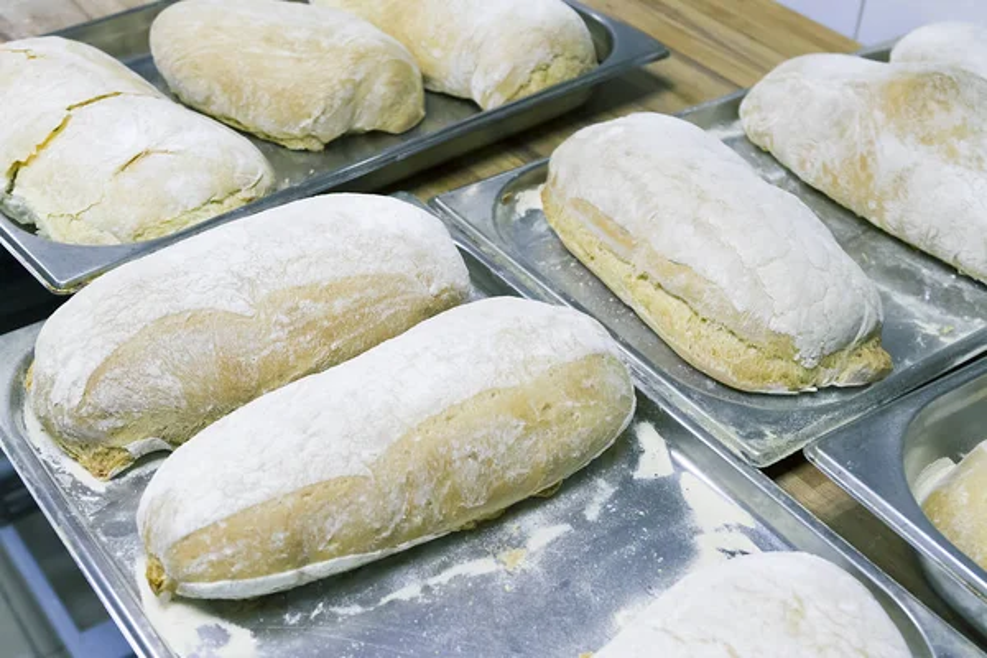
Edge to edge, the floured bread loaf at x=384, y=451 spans 10.6 centimeters.
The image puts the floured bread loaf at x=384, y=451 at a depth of 89.8 centimeters.
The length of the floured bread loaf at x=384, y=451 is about 28.0 centimeters.
